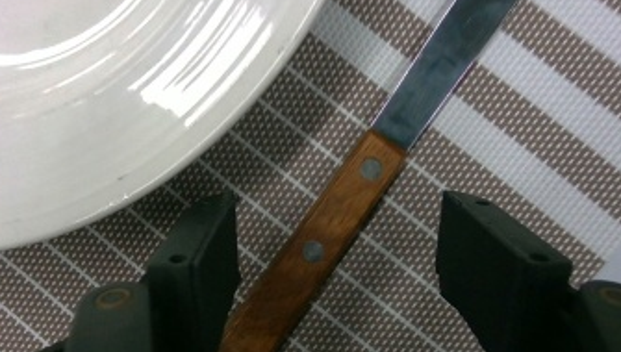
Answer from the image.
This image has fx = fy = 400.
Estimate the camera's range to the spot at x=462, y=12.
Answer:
about 117 mm
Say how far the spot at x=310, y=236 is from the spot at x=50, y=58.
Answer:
about 91 mm
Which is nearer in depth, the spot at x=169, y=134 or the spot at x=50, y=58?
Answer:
the spot at x=169, y=134
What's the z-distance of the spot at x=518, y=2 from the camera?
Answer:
about 119 mm
